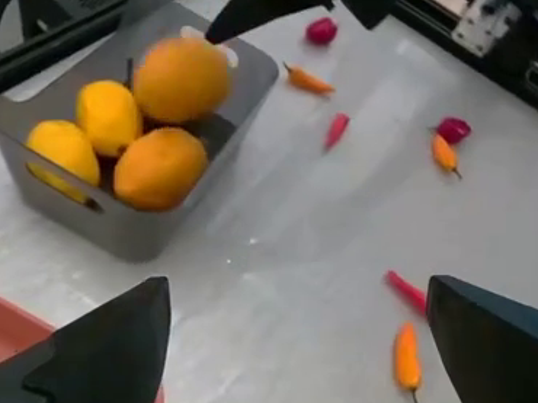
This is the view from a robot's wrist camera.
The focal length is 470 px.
<question>Which side edge of the frame is the orange chili pepper at pixel (406, 341) closest to: right or left?</question>
<answer>right</answer>
<question>To hide the part of the grey basket at pixel (131, 232), which half of the photo should you cover, the right or left?</question>
<answer>left</answer>
